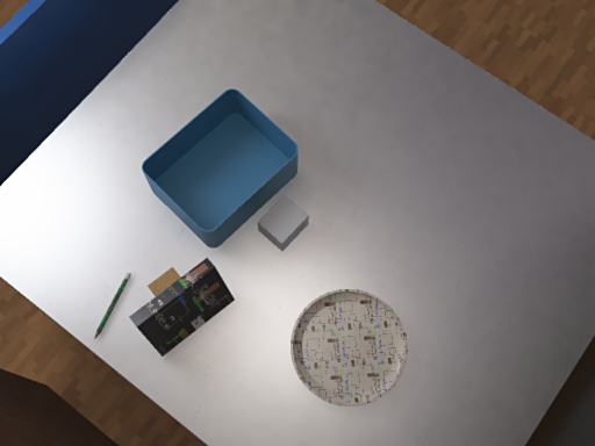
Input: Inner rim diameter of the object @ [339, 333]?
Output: 6.7 in
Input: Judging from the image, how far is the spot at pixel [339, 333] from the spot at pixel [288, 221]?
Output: 7.5 in
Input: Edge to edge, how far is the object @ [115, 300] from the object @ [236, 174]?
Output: 4.6 in
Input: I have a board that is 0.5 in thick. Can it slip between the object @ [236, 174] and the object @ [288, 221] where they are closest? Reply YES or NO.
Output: YES
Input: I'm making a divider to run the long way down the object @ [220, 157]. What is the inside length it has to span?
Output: 7.8 in
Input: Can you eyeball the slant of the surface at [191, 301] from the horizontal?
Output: 68 degrees
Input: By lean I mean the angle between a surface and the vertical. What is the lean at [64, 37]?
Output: 0 degrees
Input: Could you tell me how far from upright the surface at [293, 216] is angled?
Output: 90 degrees
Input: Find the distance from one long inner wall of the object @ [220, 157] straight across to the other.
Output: 6.1 in
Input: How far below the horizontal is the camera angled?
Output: 71 degrees
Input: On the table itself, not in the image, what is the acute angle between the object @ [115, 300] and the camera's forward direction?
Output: 22 degrees
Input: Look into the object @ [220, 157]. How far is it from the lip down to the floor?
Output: 3.2 in
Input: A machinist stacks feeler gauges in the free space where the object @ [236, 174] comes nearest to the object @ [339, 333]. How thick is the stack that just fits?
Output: 6.6 in
